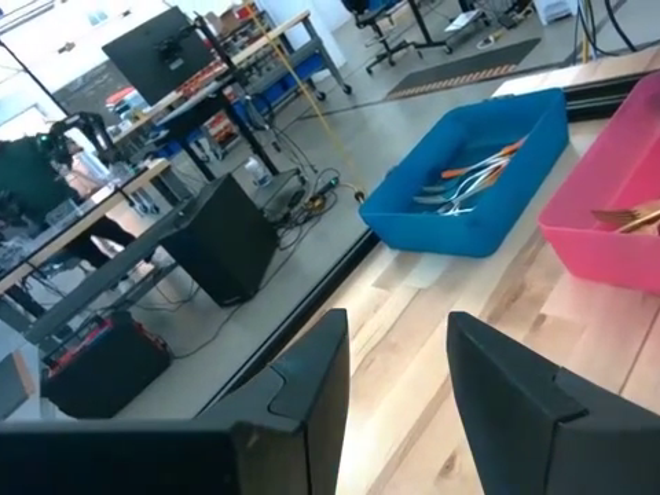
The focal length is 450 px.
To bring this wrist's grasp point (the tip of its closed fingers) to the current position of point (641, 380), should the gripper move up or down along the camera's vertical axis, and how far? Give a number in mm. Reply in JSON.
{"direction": "down", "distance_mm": 72}

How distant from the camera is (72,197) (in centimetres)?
279.9

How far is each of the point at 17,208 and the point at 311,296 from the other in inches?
109.82

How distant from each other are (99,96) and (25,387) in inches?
91.88

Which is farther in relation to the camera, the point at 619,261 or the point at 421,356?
the point at 421,356

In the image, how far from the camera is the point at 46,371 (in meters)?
2.352

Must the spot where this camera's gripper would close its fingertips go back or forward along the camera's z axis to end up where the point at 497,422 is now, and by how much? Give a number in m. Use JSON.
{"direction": "back", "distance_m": 0.033}

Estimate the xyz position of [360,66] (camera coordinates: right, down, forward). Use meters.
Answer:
(0.393, -2.250, 5.536)

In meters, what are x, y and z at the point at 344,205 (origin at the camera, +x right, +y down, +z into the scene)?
(0.101, -0.276, 2.945)

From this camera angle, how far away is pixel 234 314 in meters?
2.610

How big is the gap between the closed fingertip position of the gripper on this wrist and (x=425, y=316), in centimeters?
36.6

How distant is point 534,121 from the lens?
58.8 cm

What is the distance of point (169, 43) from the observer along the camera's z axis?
302.4 centimetres

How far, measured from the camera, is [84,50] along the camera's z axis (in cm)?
378.6

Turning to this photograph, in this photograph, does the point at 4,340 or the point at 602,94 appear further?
the point at 4,340

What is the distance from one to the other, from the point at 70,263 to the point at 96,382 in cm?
114.9

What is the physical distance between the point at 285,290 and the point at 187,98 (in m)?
1.722

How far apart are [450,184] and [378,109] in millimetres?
3742

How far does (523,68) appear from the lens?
306.9 centimetres

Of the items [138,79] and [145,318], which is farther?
[145,318]

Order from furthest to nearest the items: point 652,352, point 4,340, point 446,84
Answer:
point 4,340
point 446,84
point 652,352

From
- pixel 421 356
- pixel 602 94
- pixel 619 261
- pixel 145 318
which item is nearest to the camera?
pixel 619 261

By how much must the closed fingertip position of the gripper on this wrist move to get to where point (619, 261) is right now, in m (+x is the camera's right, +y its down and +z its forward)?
(0.210, -0.009, 0.225)

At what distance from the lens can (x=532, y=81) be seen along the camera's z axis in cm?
74.7

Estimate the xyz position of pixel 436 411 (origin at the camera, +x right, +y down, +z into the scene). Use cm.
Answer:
(9.0, 13.8, 36.6)

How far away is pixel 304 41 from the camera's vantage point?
5.306 metres

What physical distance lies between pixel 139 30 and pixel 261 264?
168.2 cm
